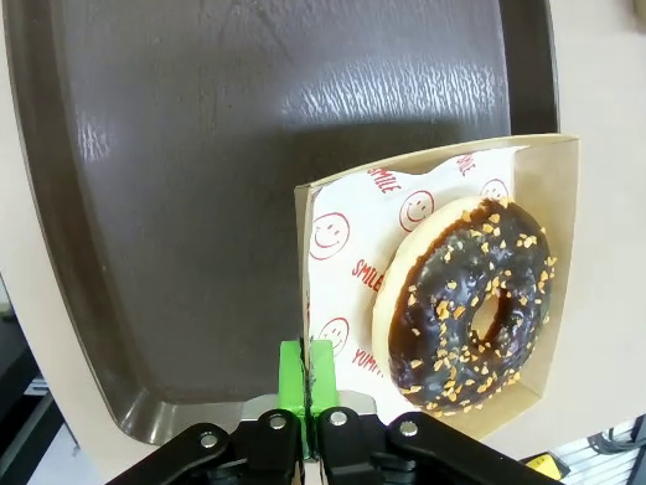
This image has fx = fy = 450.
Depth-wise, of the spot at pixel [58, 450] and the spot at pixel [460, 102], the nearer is the spot at pixel [460, 102].
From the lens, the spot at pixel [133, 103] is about 220 mm away.
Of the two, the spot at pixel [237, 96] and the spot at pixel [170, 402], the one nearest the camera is the spot at pixel [237, 96].
